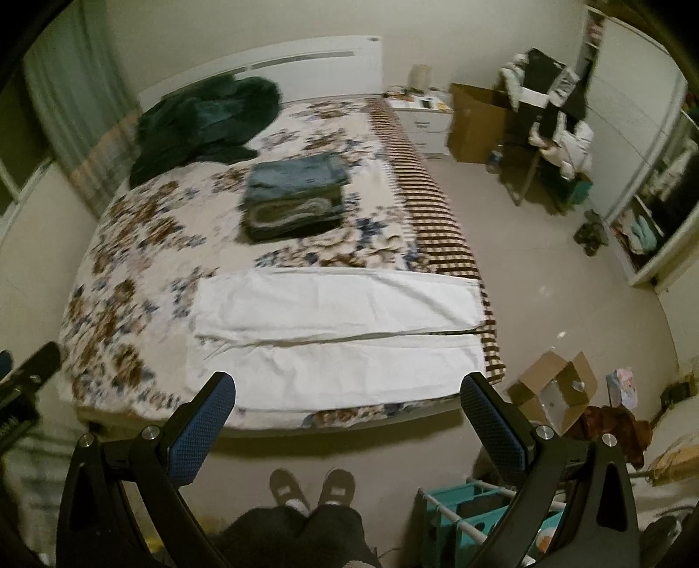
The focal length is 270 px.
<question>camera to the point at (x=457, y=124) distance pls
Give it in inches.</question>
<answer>66.1 inches.</answer>
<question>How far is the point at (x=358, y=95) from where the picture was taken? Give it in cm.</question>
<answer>155.3 centimeters.</answer>
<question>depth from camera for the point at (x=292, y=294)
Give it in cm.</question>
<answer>75.0 centimeters.</answer>
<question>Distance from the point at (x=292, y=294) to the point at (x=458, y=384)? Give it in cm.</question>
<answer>51.3 centimeters.</answer>
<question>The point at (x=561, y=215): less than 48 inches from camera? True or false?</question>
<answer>False.</answer>
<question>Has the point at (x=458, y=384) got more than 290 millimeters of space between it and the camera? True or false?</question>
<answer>True.</answer>
